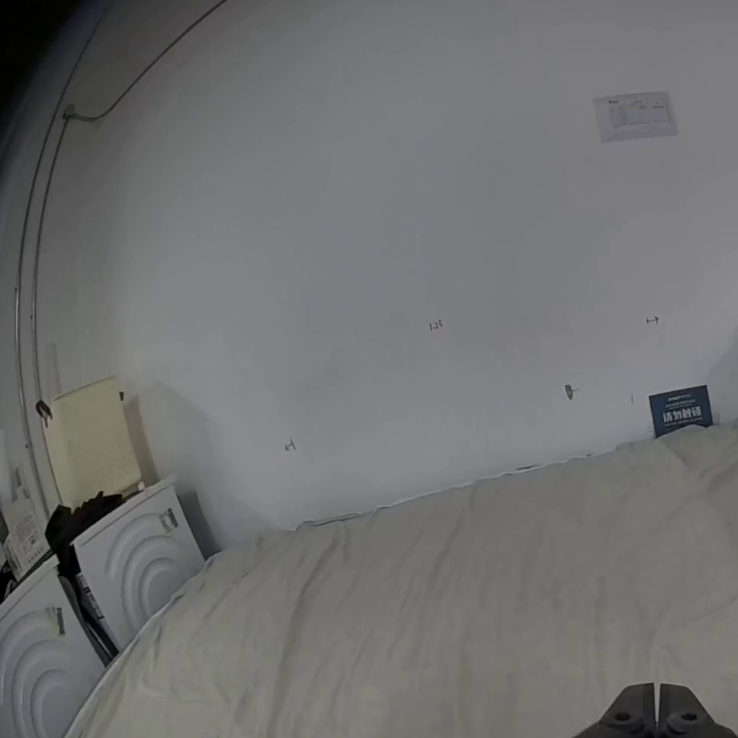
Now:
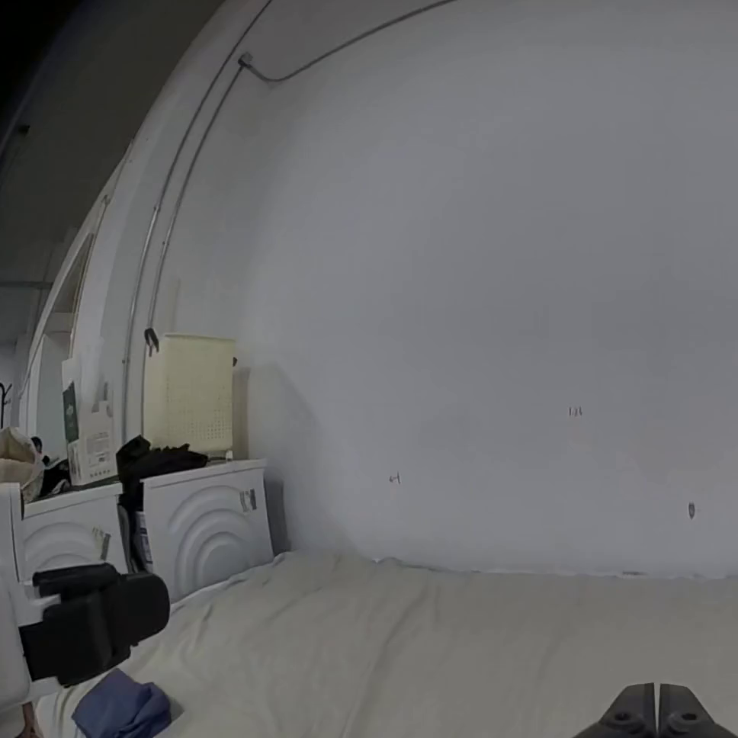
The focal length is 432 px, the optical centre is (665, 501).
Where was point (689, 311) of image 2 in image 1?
[527, 200]
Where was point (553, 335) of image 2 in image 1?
[399, 259]
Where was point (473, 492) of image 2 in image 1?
[362, 433]
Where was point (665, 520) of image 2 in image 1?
[546, 407]
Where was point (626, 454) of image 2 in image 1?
[493, 353]
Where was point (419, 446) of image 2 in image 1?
[303, 406]
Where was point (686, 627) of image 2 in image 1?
[571, 500]
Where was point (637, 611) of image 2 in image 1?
[527, 497]
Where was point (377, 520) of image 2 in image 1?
[285, 492]
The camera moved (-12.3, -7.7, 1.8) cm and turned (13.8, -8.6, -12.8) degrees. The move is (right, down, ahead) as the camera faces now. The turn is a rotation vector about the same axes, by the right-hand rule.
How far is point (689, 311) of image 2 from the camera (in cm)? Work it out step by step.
Match in image 1: (527, 200)
Lens distortion: too large to triangulate
Depth by eye: about 116.3 cm
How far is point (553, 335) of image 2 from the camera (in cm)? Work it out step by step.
Match in image 1: (399, 259)
Lens distortion: too large to triangulate
Depth by eye: about 118.7 cm
